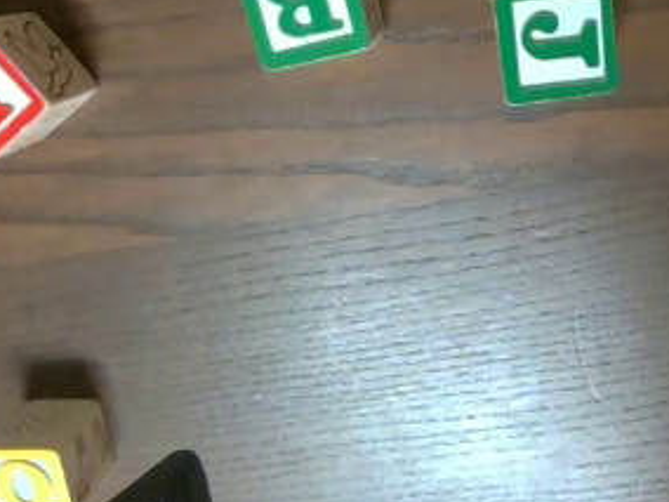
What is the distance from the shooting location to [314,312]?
0.876ft

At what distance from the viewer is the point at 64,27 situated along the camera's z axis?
0.807 feet

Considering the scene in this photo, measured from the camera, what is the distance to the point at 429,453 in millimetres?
280

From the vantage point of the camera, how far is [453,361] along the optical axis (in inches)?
10.40

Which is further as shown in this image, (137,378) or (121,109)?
(137,378)

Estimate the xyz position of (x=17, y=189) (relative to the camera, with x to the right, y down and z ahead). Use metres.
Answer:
(-0.103, -0.021, 0.271)

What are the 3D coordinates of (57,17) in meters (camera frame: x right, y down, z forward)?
(-0.083, -0.072, 0.245)

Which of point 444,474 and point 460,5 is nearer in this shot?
point 460,5

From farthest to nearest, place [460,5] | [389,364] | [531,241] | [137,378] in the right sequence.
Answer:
[137,378] > [389,364] > [531,241] > [460,5]

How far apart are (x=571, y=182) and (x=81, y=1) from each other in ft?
0.53

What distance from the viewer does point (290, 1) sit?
199 mm

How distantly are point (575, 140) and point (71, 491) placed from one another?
206mm

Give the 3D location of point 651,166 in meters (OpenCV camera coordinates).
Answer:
(0.099, -0.026, 0.226)

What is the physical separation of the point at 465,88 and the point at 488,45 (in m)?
0.01

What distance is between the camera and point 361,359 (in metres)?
0.27

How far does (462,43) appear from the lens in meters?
0.22

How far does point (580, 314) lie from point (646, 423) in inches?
1.94

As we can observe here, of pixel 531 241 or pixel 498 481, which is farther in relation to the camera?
pixel 498 481

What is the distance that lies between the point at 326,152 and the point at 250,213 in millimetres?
33

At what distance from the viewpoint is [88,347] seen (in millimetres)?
289

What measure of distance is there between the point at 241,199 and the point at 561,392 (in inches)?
5.02

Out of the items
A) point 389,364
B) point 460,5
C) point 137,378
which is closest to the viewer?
point 460,5

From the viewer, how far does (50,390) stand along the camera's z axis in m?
0.30
